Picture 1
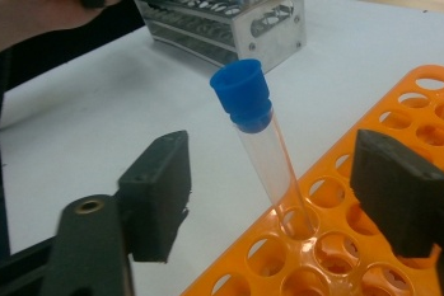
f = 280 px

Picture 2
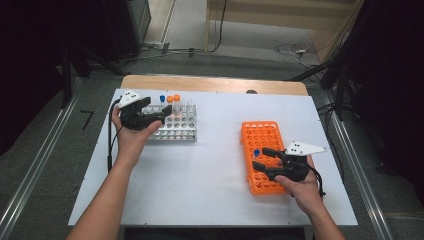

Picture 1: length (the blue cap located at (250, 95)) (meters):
0.02
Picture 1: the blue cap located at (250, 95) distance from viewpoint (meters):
0.08
